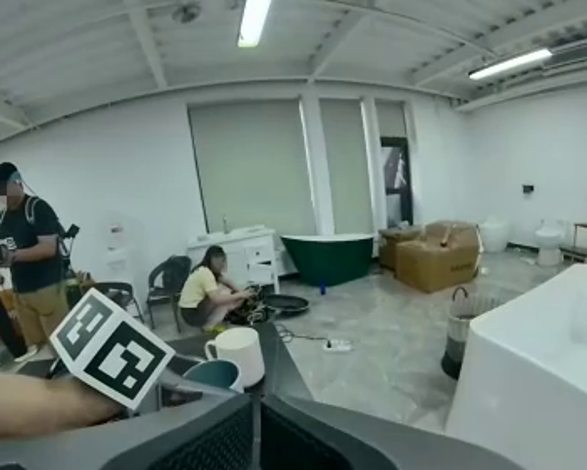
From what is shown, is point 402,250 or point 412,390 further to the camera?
point 402,250

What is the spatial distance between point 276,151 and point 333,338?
2.604 meters

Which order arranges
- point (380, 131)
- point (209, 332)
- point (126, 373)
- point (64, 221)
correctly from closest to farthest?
point (126, 373)
point (209, 332)
point (64, 221)
point (380, 131)

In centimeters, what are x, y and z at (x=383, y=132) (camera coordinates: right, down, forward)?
(151.7, -171.8, 411.7)

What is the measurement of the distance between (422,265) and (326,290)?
3.669ft

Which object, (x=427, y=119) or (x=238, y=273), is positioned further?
(x=427, y=119)

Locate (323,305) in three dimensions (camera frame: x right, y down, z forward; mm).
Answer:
(324, 731, 2590)

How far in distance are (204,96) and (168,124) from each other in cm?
60.4

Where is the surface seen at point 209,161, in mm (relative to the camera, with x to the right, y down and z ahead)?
(-1083, -991, 3210)

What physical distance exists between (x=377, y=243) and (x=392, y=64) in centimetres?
266.7

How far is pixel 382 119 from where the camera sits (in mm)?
4087

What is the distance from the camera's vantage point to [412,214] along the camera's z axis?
174.48 inches

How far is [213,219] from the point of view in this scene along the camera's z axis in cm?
328.1

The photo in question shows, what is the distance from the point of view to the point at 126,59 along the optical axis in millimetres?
2115

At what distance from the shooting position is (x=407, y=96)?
156.98 inches

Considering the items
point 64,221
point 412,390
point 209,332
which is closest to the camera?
point 412,390

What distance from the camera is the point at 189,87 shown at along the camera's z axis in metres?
2.947

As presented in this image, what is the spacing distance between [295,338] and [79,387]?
1974mm

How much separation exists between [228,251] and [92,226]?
6.032 ft

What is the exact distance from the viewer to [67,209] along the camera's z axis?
8.330ft

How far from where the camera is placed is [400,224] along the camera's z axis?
145.04 inches

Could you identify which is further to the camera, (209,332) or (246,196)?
(246,196)

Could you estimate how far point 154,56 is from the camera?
2.016 m
